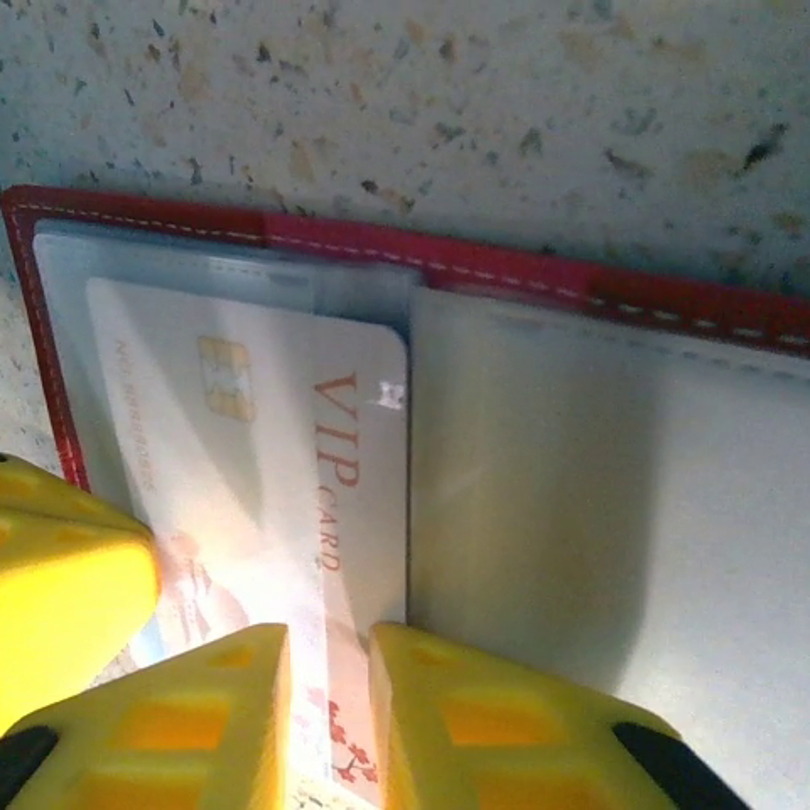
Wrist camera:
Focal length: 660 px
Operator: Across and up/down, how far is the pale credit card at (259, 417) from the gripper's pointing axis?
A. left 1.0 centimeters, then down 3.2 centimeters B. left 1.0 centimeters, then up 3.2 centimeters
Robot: B
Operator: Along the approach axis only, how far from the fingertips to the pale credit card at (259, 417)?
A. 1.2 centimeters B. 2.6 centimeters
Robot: A
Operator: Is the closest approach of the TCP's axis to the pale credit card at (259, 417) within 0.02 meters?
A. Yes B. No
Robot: B
